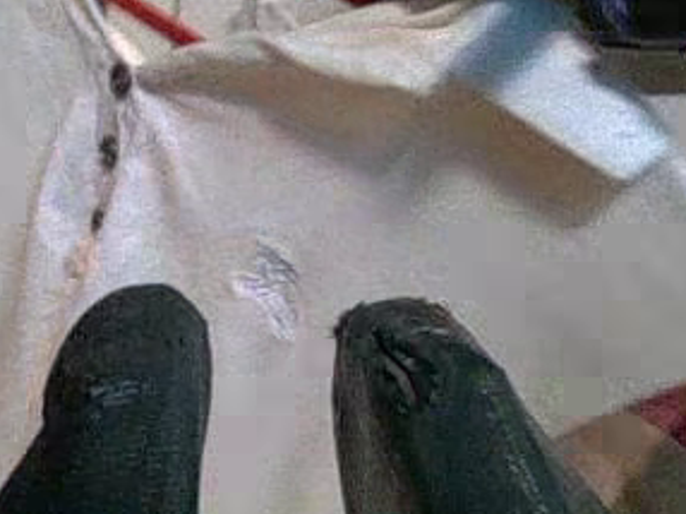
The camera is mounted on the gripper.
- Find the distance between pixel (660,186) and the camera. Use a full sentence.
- The camera is separated from pixel (660,186) by 9.5 inches.
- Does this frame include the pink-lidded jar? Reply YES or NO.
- NO
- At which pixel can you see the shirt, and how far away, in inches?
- (372,236), 11.2 inches
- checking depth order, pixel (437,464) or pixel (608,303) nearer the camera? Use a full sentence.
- From the camera's viewpoint, the closer of pixel (437,464) and pixel (608,303) is pixel (437,464).
